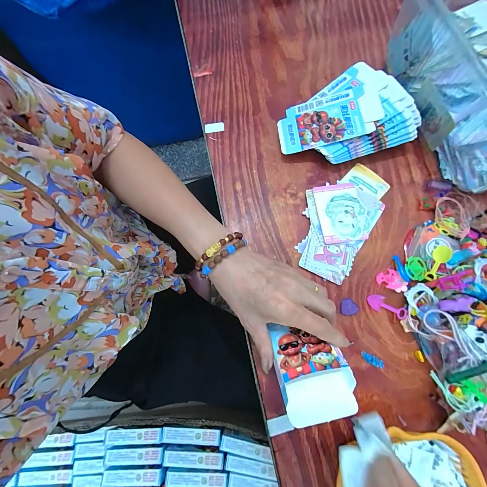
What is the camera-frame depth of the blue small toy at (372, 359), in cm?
30.5
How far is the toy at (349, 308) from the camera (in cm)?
32.3
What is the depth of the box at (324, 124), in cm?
36.8
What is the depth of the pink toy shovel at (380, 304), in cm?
32.1
